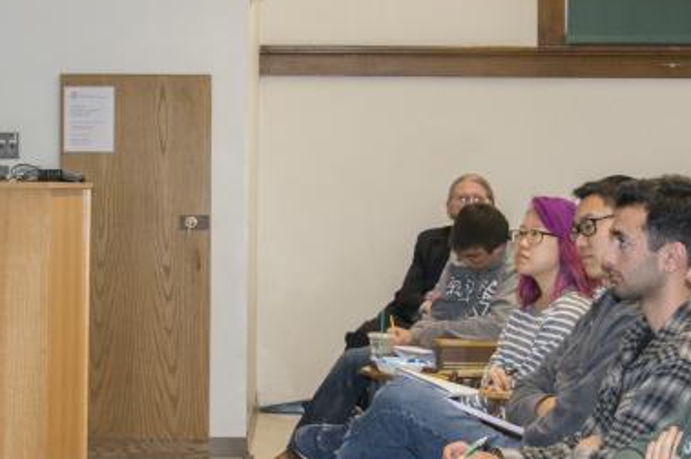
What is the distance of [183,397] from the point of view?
20.5 feet

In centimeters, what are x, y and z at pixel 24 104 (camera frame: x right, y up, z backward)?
(-142, 55, -623)

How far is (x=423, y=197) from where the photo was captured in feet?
24.5

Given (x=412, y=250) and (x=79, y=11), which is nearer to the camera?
(x=79, y=11)

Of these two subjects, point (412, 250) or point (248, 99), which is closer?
point (248, 99)

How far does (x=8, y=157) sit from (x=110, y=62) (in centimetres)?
62

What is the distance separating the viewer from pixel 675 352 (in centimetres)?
295

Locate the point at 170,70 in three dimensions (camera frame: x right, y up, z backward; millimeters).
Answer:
(-773, 705, -6248)

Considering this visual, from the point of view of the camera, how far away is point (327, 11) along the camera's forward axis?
744 centimetres

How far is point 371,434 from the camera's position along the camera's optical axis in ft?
12.3

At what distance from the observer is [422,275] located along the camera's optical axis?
6900 millimetres

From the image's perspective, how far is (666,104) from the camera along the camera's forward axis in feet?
24.5

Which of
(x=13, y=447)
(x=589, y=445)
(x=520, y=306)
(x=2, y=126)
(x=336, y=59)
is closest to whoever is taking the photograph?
(x=589, y=445)

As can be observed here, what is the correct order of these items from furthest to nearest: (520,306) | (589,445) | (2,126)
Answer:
(2,126) → (520,306) → (589,445)

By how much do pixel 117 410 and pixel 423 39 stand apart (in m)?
2.59

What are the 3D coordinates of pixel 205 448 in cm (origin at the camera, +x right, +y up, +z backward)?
(-61, -96, -622)

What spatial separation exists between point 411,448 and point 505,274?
1952 millimetres

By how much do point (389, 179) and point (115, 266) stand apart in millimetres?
1771

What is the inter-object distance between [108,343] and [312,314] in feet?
4.99

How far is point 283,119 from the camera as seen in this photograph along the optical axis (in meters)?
7.42

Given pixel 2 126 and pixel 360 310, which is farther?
pixel 360 310

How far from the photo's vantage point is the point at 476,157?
7.46 meters

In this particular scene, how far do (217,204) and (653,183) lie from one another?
3.36m
